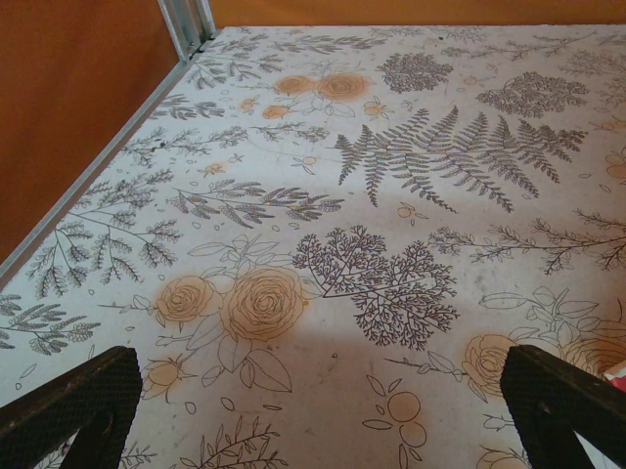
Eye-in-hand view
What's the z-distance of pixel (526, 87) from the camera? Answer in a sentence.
The z-distance from the camera to pixel (526, 87) is 27.4 cm.

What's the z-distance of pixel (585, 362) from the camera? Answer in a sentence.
The z-distance from the camera to pixel (585, 362) is 15.0 cm.

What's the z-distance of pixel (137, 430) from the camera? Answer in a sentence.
The z-distance from the camera to pixel (137, 430) is 15.3 cm.

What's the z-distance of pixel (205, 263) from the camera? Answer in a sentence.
The z-distance from the camera to pixel (205, 263) is 20.4 cm.

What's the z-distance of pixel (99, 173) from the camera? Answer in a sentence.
The z-distance from the camera to pixel (99, 173) is 26.8 cm.

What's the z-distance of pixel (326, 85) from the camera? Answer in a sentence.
The z-distance from the camera to pixel (326, 85) is 30.4 cm.

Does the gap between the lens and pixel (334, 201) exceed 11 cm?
Yes.

